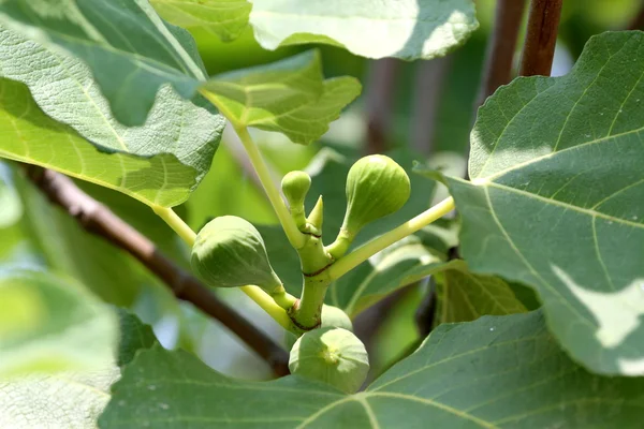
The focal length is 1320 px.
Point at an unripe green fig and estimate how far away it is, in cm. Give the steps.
Location: (370, 196)
Edge pixels: (333, 255), (393, 160)
Size in the image = sqrt((393 - 333)^2 + (255 - 160)^2) = 112 px
Actual size: about 4.2 cm
Depth = focal length * actual size / size in the image = 1320 * 4.2 / 112 = 49.5 cm
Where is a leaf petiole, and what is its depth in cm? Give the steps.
Location: (390, 238)
Edge pixels: (328, 274), (453, 201)
Size in the image = sqrt((453 - 328)^2 + (274 - 201)^2) = 145 px
Actual size: about 5.4 cm
Depth = focal length * actual size / size in the image = 1320 * 5.4 / 145 = 49.2 cm
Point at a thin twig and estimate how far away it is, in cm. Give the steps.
Location: (152, 262)
Edge pixels: (30, 165), (288, 369)
Size in the image = sqrt((288 - 30)^2 + (369 - 165)^2) = 329 px
Actual size: about 17.2 cm
Depth = focal length * actual size / size in the image = 1320 * 17.2 / 329 = 69.0 cm
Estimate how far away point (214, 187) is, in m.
0.925
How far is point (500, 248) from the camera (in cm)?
43.8
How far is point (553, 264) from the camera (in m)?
0.441
